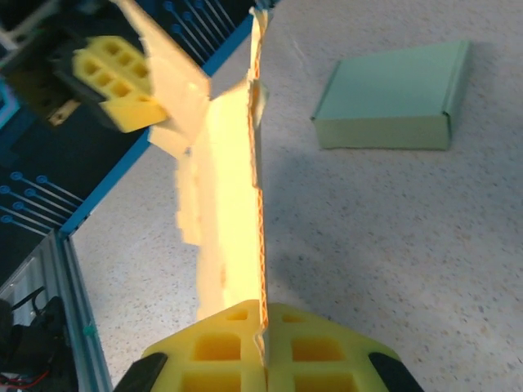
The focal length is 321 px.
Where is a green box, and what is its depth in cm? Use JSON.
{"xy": [392, 98], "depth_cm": 34.1}
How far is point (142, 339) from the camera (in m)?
0.41
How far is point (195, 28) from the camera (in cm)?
70.6
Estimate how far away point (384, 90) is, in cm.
35.2
